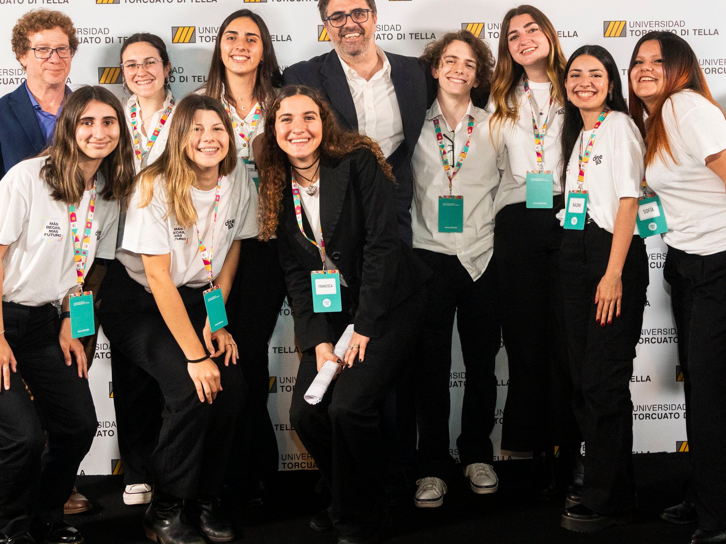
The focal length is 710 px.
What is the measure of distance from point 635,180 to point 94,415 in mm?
2211

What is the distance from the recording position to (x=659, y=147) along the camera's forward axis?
262cm

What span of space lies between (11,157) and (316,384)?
162 cm

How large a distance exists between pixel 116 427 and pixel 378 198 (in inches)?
70.4

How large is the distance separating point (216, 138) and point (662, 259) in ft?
7.97

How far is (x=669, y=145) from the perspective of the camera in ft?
8.53

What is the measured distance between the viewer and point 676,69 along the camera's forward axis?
2643 mm

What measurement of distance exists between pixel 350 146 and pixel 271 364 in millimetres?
1446

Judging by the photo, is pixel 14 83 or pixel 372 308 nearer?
pixel 372 308

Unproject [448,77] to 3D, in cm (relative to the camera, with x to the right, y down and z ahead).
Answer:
(37, -84, 306)

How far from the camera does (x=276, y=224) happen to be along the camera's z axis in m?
2.74

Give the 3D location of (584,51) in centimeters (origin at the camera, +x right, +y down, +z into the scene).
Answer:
(87, -86, 280)

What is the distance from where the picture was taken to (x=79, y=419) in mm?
2606

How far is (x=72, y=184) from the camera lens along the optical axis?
253 cm

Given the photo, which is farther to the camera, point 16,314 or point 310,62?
point 310,62

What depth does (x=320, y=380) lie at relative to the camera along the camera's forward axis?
2.57 metres

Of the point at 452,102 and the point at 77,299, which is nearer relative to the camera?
the point at 77,299

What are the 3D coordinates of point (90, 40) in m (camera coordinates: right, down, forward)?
(-1.34, -1.14, 3.47)

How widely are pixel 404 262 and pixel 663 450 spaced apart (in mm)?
1940

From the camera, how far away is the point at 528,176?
9.82 ft

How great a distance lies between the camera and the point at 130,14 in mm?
3465
